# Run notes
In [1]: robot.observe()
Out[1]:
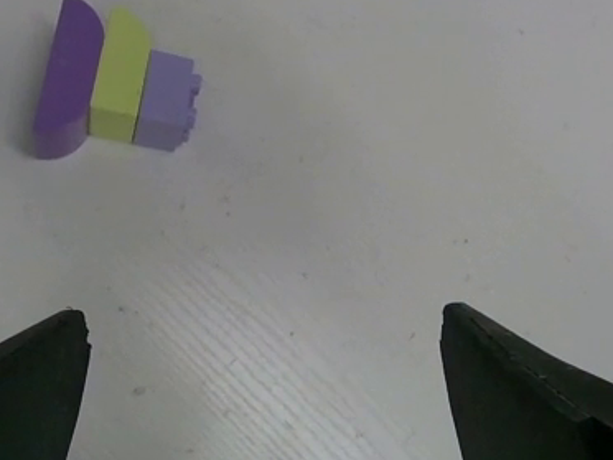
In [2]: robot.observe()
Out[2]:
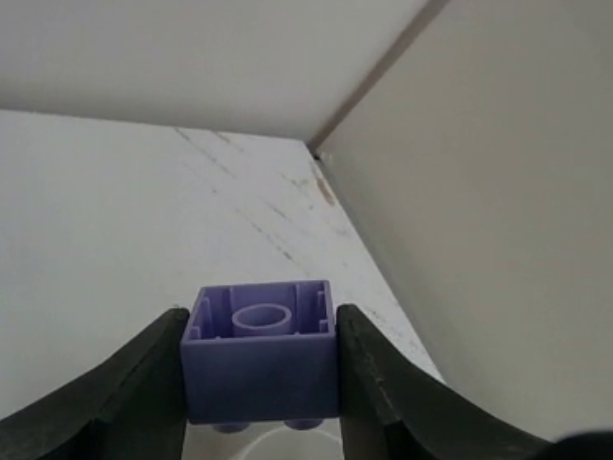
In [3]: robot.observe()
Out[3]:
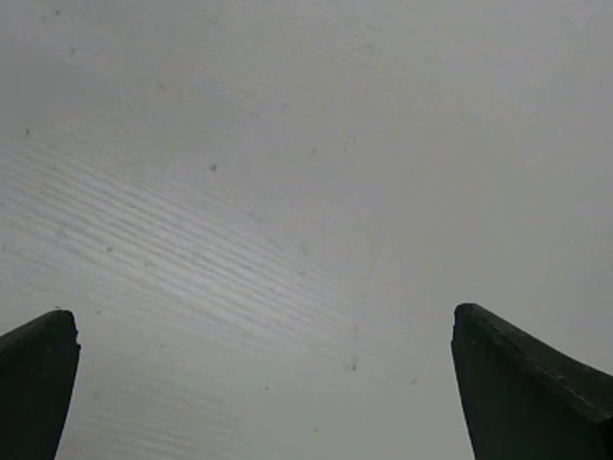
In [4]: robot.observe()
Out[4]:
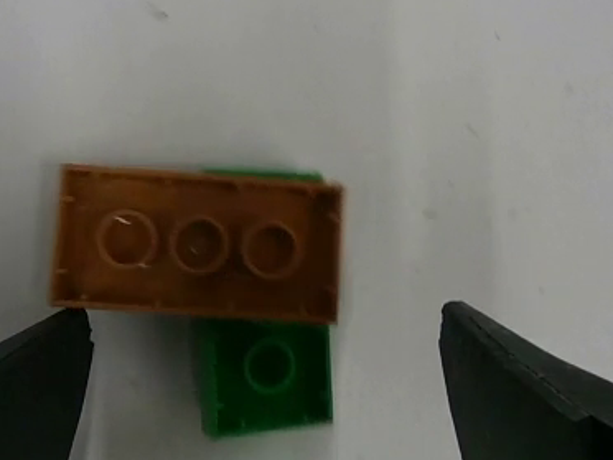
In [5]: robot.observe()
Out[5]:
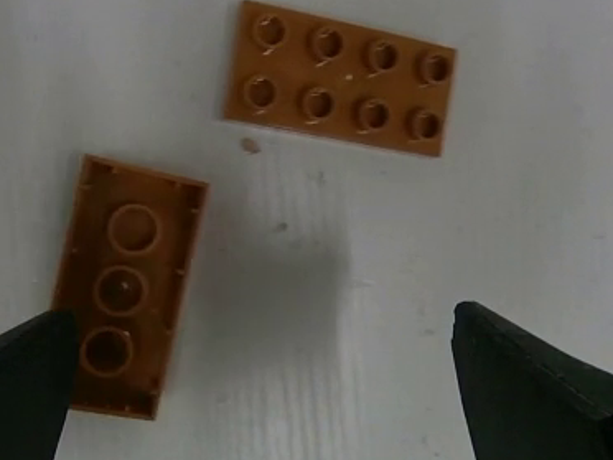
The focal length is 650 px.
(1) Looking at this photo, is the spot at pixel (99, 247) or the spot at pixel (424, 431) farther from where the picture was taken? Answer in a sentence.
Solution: I think the spot at pixel (424, 431).
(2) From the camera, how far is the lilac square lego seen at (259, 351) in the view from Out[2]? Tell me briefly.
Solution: 12.8 cm.
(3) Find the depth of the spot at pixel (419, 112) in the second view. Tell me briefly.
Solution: Somewhere near 51.5 cm.
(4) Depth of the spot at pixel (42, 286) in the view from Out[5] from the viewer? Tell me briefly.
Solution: Close to 16.8 cm.
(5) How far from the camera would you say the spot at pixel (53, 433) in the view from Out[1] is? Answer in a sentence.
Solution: I'd estimate 12.5 cm.
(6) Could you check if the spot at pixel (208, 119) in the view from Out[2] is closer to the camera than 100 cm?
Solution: Yes.
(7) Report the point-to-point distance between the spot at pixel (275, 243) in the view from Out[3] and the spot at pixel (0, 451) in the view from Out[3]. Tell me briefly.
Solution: About 22.5 cm apart.
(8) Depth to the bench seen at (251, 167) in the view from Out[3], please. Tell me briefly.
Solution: Somewhere near 32.7 cm.
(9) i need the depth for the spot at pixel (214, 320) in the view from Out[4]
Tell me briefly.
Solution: Looks like 15.0 cm.
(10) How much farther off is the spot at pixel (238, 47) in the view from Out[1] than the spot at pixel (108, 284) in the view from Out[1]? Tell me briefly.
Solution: Something like 4.9 cm.
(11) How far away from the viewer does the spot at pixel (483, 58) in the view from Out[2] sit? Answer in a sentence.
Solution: The camera is 47.5 cm from the spot at pixel (483, 58) in the view from Out[2].
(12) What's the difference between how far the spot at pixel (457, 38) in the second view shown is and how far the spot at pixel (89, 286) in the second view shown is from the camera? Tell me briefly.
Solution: About 15.0 cm further away.
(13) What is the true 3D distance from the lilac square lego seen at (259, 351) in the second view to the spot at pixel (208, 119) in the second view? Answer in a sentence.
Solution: The distance is about 39.1 cm.
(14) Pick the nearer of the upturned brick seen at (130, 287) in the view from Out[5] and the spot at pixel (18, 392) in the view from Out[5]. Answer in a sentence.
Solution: The spot at pixel (18, 392) in the view from Out[5] is nearer.
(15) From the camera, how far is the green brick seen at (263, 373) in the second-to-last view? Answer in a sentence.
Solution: It's about 15.4 cm away.
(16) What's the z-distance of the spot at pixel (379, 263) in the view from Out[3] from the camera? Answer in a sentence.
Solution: It's about 35.1 cm away.
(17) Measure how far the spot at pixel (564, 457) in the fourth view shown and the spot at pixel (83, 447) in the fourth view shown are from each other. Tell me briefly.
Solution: About 10.9 cm apart.
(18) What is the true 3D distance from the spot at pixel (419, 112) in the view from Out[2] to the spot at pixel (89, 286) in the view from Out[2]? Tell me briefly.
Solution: 29.3 cm or so.
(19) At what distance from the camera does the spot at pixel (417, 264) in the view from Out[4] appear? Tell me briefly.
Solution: 19.1 cm or so.
